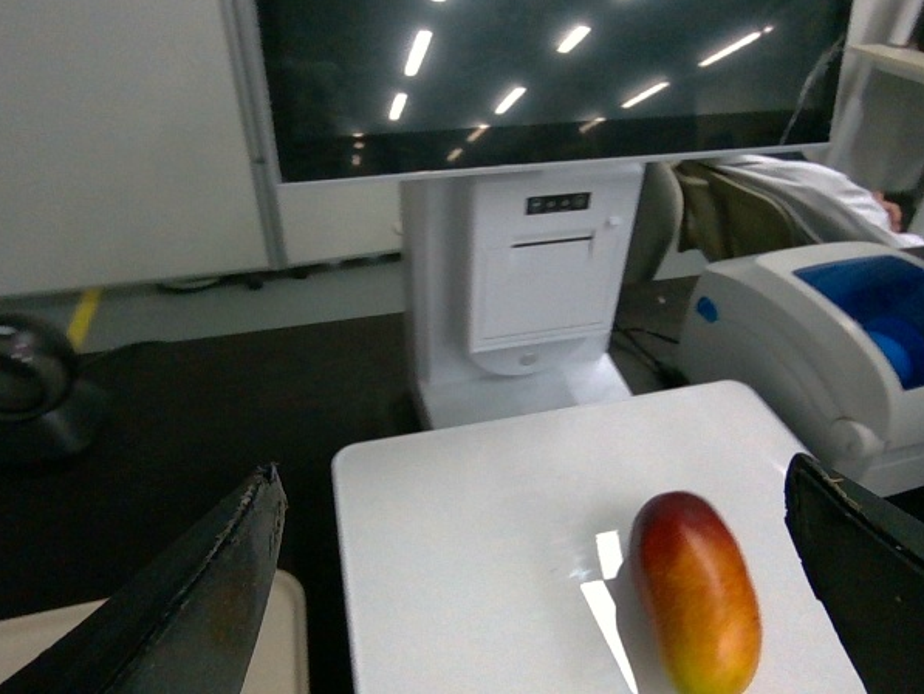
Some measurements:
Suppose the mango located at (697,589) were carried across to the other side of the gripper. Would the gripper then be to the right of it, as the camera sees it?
yes
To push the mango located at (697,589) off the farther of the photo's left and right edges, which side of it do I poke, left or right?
right
